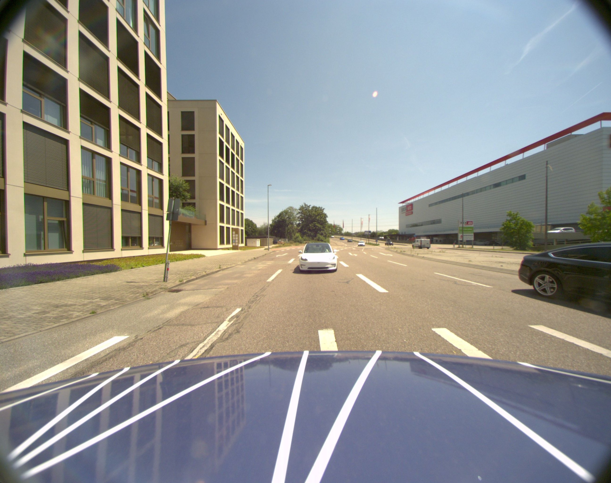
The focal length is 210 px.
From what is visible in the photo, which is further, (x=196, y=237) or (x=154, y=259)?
(x=196, y=237)

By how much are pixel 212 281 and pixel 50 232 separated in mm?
10596

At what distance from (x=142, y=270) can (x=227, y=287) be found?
776 cm

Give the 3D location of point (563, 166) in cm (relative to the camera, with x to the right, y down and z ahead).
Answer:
(6765, -2029, 5651)

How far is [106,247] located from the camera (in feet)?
49.2

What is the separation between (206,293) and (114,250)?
13111mm

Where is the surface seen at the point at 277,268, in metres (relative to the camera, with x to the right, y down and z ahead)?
(-1.82, 1.53, 13.41)

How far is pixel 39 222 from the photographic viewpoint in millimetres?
11544

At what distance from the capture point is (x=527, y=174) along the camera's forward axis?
6618 centimetres

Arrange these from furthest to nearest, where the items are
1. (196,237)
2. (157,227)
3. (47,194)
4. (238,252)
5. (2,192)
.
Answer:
(196,237) > (238,252) > (157,227) > (47,194) > (2,192)

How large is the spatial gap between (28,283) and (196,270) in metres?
6.18

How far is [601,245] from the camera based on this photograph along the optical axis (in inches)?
942

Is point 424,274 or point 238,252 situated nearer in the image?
point 424,274

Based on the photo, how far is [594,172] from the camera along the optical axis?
50.2 meters

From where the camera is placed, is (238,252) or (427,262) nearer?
(427,262)

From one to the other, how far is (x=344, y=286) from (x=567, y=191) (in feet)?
273

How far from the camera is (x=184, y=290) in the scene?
27.3ft

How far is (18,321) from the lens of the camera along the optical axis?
16.2 ft

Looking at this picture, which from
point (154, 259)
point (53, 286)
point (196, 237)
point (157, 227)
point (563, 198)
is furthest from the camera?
point (563, 198)

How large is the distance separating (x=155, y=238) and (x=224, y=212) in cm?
1658

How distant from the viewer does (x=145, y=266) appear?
13.4m

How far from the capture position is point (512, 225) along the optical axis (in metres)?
34.7

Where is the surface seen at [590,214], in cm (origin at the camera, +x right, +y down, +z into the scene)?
(3300, -340, 2497)
